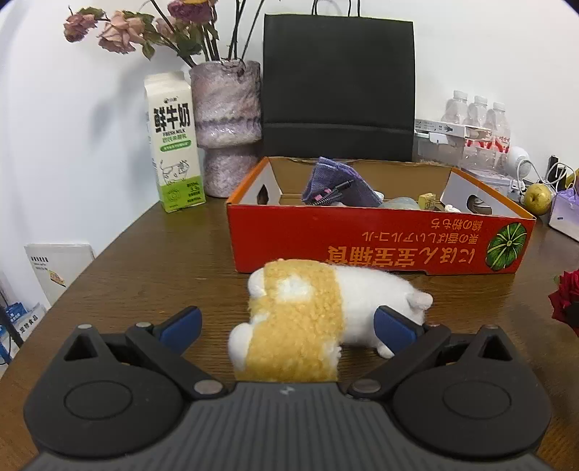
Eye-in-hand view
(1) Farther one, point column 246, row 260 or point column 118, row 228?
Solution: point column 118, row 228
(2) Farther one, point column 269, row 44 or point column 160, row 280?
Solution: point column 269, row 44
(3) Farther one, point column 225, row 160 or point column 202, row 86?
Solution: point column 225, row 160
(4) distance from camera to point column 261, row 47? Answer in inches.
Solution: 17.1
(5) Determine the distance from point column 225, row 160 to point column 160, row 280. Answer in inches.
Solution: 10.0
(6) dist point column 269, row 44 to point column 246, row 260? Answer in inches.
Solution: 13.6
